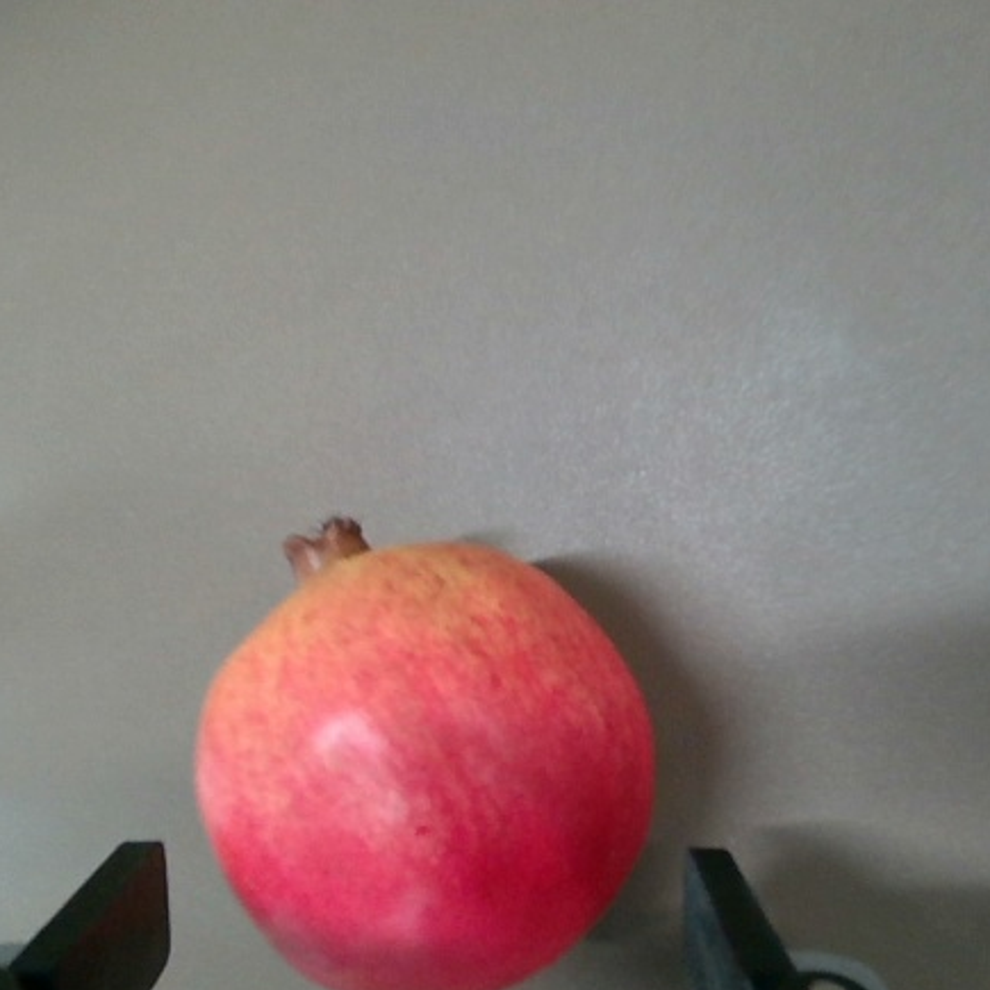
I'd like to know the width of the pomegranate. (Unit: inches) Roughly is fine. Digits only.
3

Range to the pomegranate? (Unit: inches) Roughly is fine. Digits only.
5

